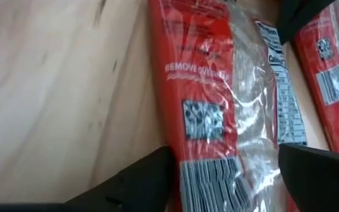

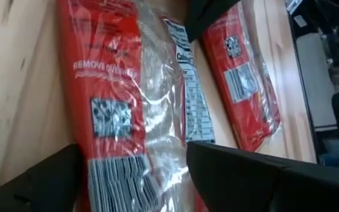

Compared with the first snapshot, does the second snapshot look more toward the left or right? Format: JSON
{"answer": "right"}
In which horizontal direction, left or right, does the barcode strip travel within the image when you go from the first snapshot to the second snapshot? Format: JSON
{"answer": "left"}
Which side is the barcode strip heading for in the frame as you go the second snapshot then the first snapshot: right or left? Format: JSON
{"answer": "right"}
